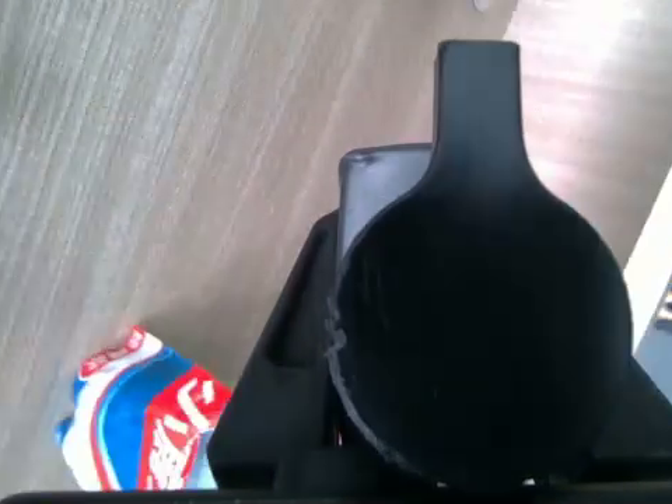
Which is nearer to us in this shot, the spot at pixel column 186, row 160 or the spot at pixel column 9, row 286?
spot at pixel column 9, row 286
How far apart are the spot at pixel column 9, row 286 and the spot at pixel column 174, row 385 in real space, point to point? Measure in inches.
4.1
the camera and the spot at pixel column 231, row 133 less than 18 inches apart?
Yes
